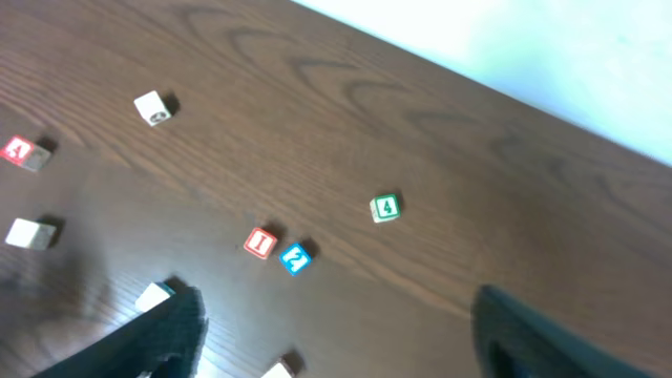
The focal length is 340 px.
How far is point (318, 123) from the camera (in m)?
0.50
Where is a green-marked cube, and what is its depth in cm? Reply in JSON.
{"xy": [383, 204], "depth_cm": 45.0}
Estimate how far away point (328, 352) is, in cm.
43.0
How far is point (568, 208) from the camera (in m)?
0.50
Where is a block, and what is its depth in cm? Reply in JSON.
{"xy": [32, 234], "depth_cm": 40.7}
